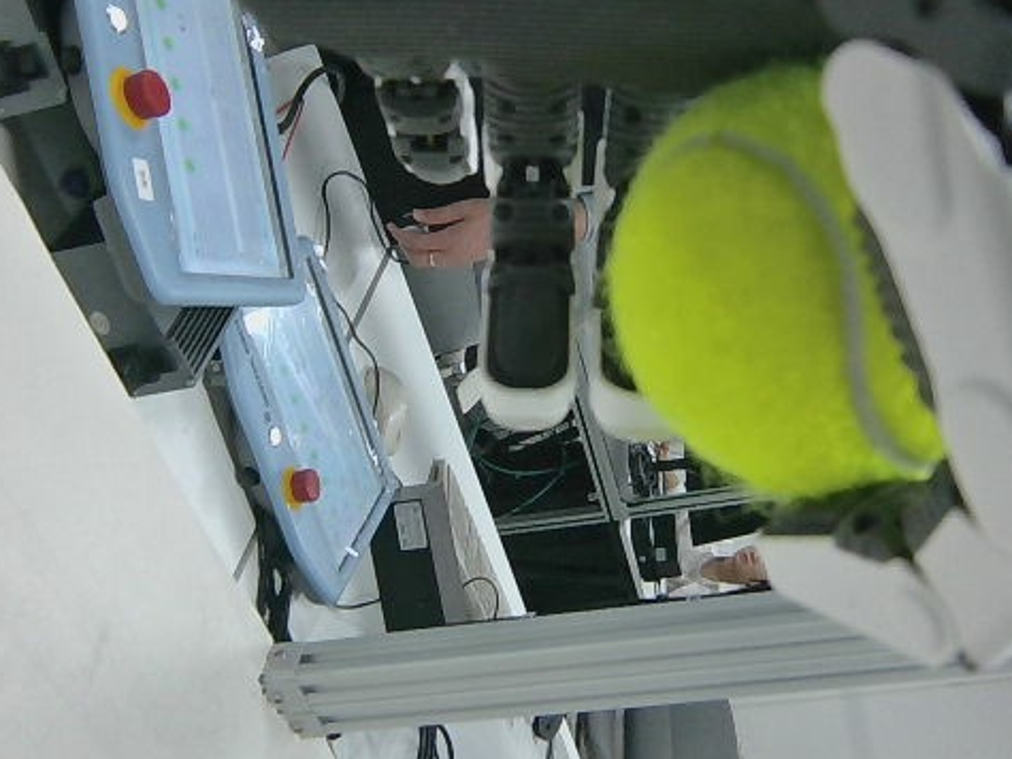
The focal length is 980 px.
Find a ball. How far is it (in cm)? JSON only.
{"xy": [755, 305], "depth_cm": 10.9}
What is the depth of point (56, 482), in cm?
49.7
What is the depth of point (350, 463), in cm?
96.6
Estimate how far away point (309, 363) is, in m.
0.913
